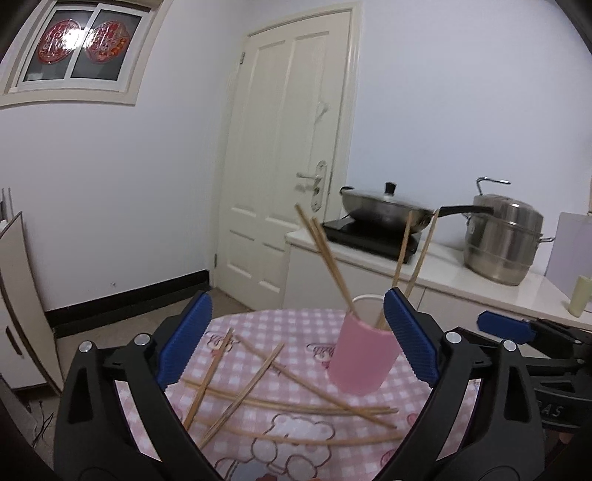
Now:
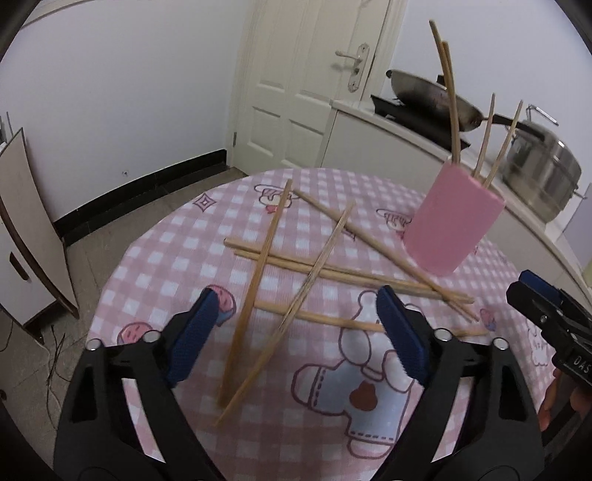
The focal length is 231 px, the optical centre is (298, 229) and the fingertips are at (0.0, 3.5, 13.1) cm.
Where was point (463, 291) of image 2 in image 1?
[385, 403]
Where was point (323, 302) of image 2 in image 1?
[243, 421]
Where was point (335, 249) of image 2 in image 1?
[260, 384]
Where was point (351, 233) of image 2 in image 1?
[277, 370]
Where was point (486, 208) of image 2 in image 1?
[382, 343]
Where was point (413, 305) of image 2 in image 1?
[324, 422]
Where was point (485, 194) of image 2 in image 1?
[377, 333]
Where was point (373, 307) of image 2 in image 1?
[285, 425]
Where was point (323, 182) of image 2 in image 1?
[263, 325]
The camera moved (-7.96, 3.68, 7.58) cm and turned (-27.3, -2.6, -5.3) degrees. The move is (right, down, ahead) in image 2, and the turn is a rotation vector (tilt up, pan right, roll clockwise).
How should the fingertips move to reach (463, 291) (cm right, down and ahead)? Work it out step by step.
Same point in image 1: (385, 403)
Lens distortion: too large to triangulate
Depth ≈ 20.3 cm
Right of the camera ≈ 18.5 cm
Down from the camera ≈ 7.0 cm
Offset = (right, down, depth) - fingertips = (18.5, 7.0, 20.3) - (0.0, 3.5, 13.1) = (18.5, 3.5, 7.2) cm
Between the fingers? no
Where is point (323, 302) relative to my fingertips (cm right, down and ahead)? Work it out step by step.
Same point in image 1: (243, 421)
Lens distortion: too large to triangulate
Depth ≈ 16.6 cm
Right of the camera ≈ 1.9 cm
Down from the camera ≈ 5.5 cm
Offset = (right, down, depth) - fingertips = (1.9, 5.5, 16.6) - (0.0, 3.5, 13.1) = (1.9, 2.0, 3.5) cm
Between the fingers? no
